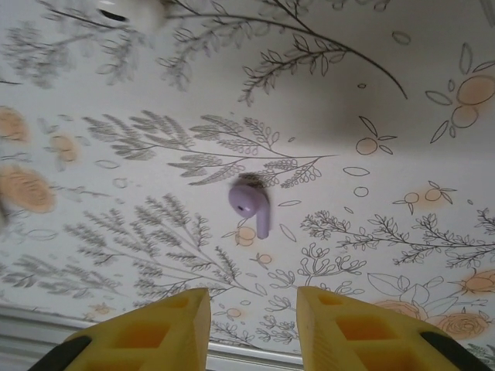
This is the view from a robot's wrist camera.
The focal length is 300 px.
Q: Measure how far the earbud at pixel column 248, row 201 is from the gripper's fingertips.
1. 8.7 cm 2. 5.3 cm
A: 2. 5.3 cm
